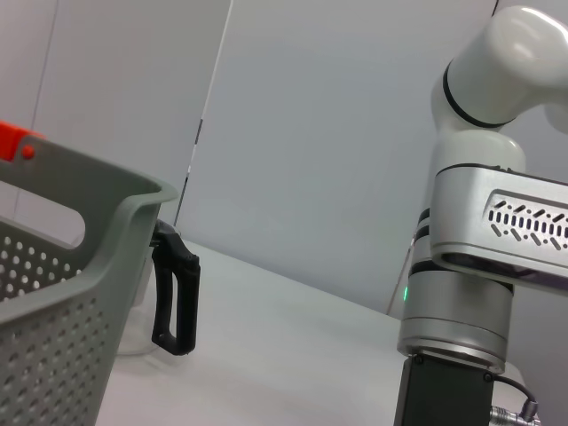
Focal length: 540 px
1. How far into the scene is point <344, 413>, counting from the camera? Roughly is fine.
51 centimeters
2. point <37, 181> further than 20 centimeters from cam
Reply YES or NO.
YES
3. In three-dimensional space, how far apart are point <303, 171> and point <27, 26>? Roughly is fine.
45 centimeters
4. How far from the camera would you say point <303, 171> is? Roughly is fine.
85 centimeters
